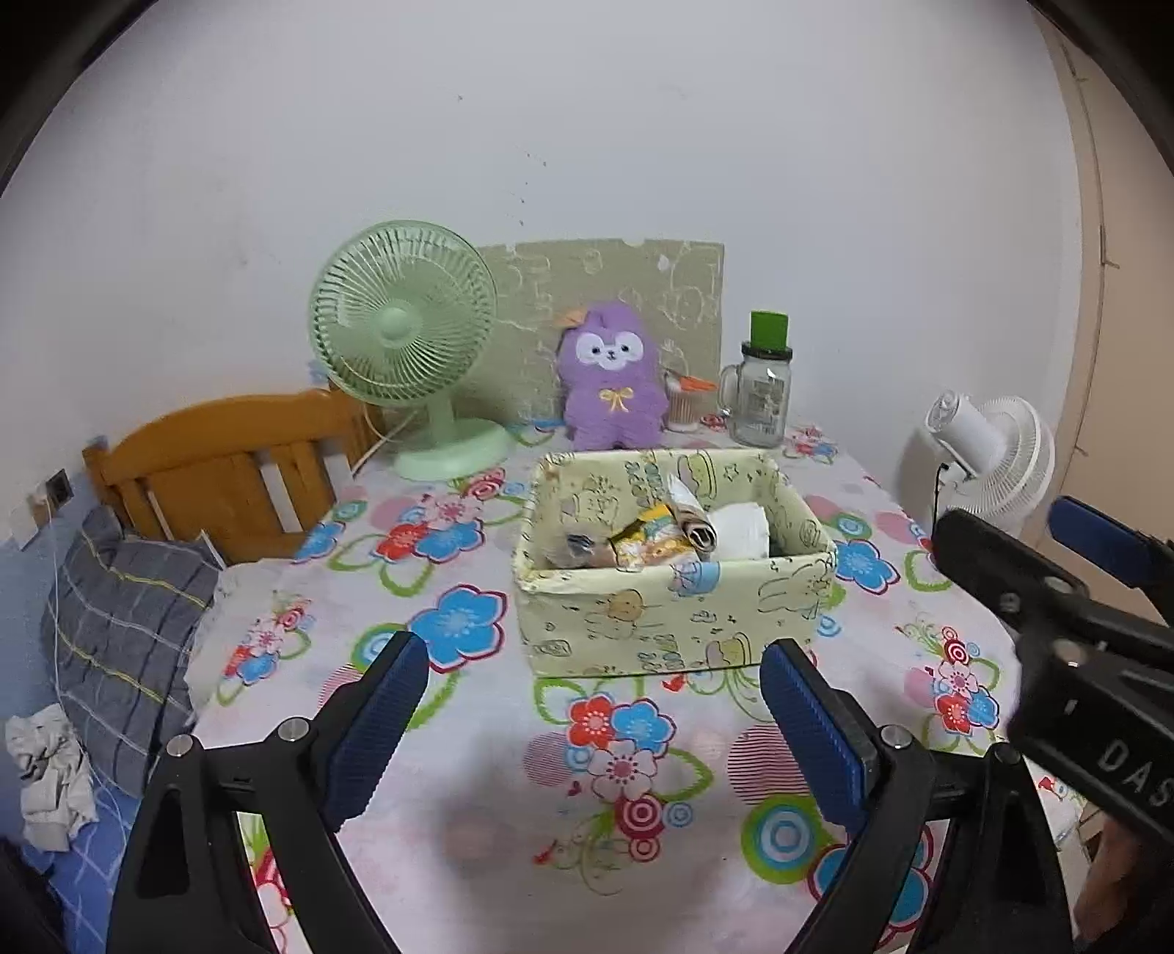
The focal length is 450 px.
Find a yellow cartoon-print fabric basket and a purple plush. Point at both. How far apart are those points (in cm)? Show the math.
Yellow cartoon-print fabric basket: pixel (698, 614), depth ≈ 25.8 cm
Purple plush: pixel (617, 402), depth ≈ 57.0 cm
Gap across the image ≈ 20.5 cm
Depth gap = 57.0 - 25.8 = 31.2 cm
Distance = √(gap across the image² + depth gap²) = √(20.5² + 31.2²) = 37.3 cm
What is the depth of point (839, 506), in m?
0.468
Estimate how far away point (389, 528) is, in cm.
46.8
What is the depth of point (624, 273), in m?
0.604
